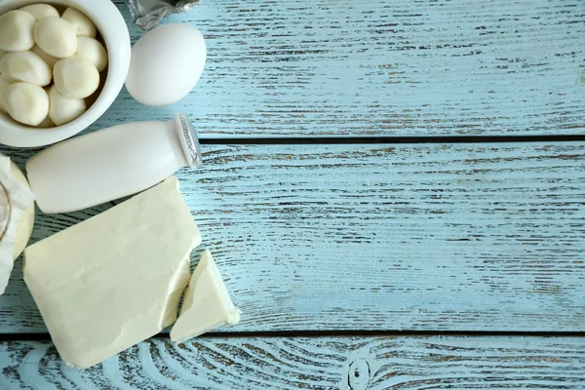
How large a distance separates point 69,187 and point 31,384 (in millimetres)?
178

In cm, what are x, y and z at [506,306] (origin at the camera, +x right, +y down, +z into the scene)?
(18, 9, 47)

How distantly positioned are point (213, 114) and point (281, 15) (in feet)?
0.31

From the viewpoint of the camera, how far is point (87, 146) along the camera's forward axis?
402 mm

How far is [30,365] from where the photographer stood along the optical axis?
46 centimetres

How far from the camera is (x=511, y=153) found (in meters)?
0.46

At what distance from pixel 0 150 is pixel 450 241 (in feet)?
1.17

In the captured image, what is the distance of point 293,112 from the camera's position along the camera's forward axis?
46 centimetres

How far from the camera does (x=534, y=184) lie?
1.52ft

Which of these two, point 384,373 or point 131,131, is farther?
point 384,373

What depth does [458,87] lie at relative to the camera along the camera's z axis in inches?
18.0

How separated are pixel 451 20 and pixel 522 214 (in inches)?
6.5

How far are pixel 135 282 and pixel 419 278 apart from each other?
0.74 ft

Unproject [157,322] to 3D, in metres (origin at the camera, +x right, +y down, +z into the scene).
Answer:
(-0.10, 0.10, 0.43)

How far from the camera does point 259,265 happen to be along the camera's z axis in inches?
18.3

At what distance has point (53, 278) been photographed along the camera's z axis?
43cm

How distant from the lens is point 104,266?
43cm

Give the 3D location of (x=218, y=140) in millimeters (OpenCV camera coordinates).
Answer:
(-58, -43, 455)
